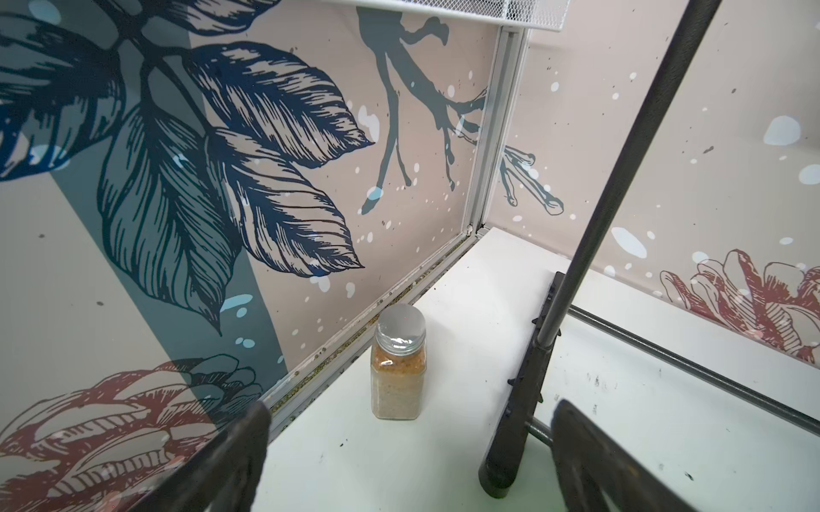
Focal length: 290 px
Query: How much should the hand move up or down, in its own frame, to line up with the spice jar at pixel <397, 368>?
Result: Down 10.6 centimeters.
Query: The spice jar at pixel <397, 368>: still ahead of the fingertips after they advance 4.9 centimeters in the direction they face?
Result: Yes.
